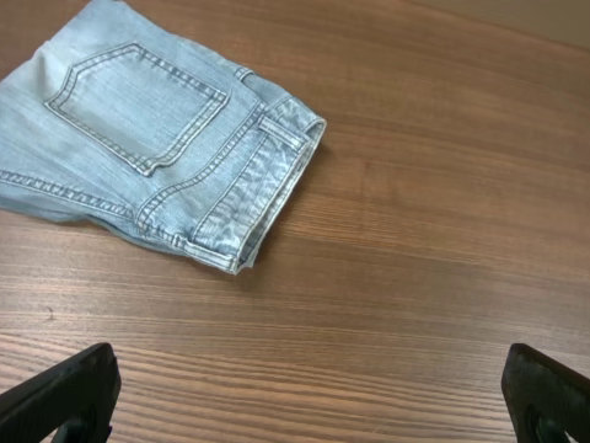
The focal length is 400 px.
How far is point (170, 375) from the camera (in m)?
0.32
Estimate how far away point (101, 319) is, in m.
0.32
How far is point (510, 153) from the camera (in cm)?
49.4
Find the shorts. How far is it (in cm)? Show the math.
Pixel: (134, 135)
Opposite edges: (3, 80), (271, 221)
Size in pixels = sqrt((271 - 3)^2 + (221 - 80)^2) = 303 px
Actual size: about 25.9 cm
Depth = focal length * actual size / size in pixels = 400 * 25.9 / 303 = 34.2 cm
